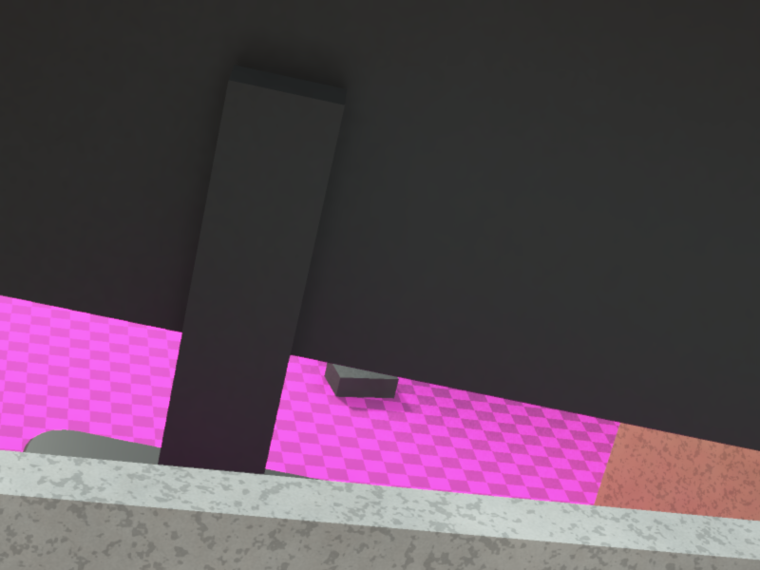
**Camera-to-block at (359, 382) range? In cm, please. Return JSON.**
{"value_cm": 105.7}

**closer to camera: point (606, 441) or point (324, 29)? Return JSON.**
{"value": "point (324, 29)"}

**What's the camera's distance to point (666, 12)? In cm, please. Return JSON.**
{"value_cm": 72.8}

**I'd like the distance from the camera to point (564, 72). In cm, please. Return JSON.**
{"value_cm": 74.1}

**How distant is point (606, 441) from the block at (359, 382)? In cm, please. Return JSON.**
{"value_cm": 17.9}

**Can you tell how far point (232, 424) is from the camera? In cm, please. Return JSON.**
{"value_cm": 79.3}

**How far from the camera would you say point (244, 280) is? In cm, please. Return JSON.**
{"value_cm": 76.0}

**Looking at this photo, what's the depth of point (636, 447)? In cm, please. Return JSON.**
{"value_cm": 94.3}

